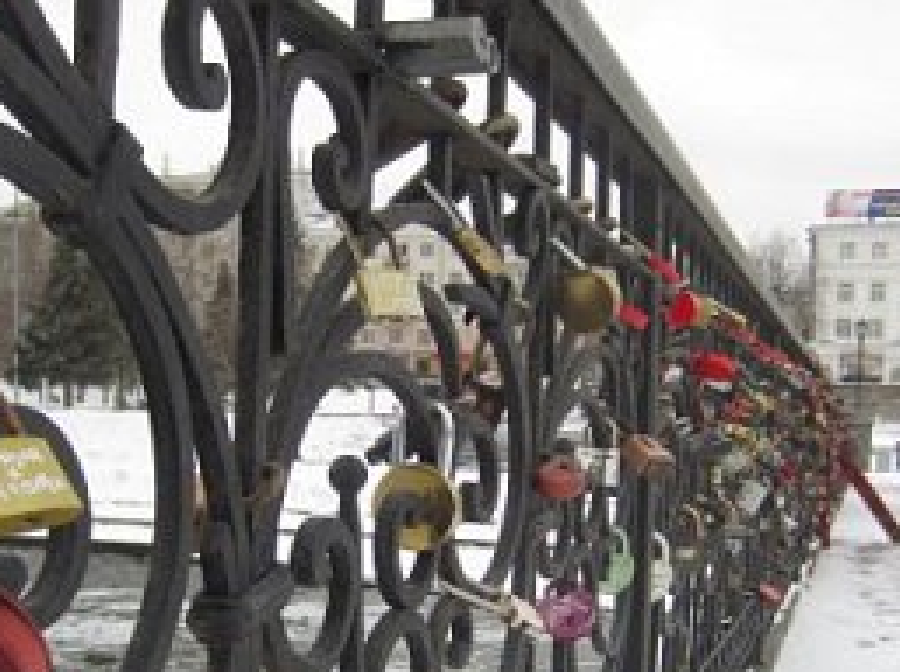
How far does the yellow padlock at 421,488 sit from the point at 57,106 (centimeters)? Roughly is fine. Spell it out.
thirty-four centimetres

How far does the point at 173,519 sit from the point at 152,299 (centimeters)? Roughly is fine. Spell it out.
nine centimetres

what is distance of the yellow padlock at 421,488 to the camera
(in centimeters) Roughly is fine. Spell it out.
eighty-nine centimetres

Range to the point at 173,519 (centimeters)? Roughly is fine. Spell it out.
sixty-eight centimetres

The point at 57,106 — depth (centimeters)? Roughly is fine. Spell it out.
sixty centimetres

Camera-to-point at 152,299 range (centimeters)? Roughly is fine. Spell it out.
sixty-six centimetres

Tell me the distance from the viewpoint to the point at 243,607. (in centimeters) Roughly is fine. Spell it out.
seventy-two centimetres

